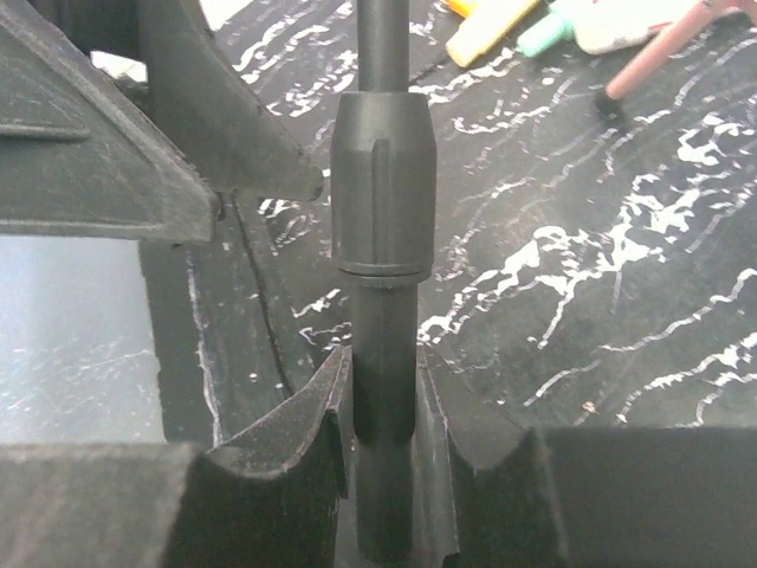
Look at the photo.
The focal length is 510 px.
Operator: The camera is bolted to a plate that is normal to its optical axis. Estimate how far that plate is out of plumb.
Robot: 53 deg
